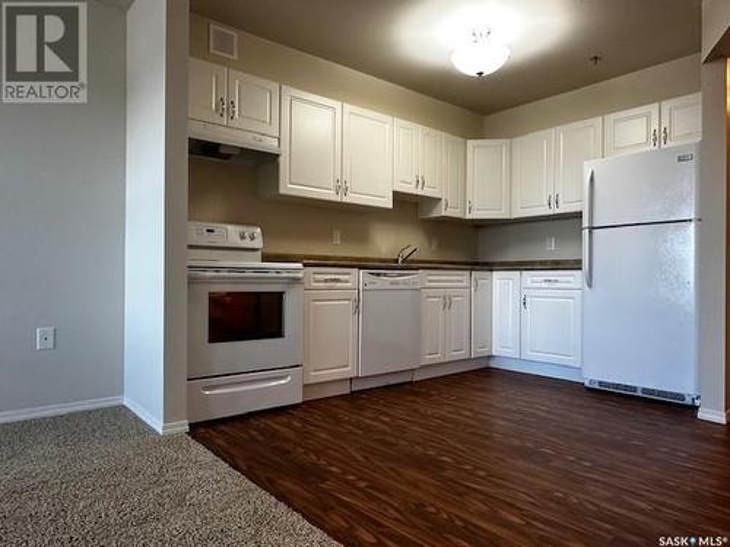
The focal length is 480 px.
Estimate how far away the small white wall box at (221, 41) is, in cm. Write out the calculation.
Edges: (209, 24), (236, 58)
Actual size ~ 30.2 cm
Size in pixels = sqrt((236 - 209)**2 + (58 - 24)**2) = 43 px
Depth = focal length * actual size / size in pixels = 480 * 30.2 / 43 = 337.1 cm
